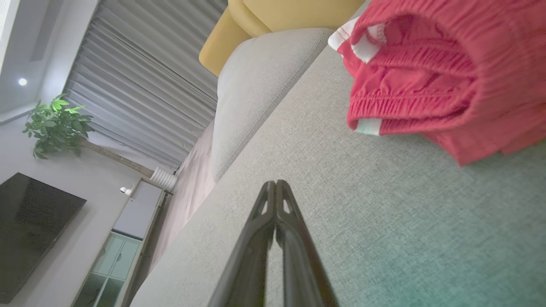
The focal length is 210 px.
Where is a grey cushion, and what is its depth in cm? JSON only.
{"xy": [270, 60], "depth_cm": 65.2}
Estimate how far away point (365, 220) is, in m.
0.139
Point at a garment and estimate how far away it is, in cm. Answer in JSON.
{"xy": [444, 56], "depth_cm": 10.5}
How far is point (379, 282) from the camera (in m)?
0.117
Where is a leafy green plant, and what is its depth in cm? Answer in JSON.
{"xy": [59, 127], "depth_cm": 254.1}
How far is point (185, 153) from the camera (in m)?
3.951
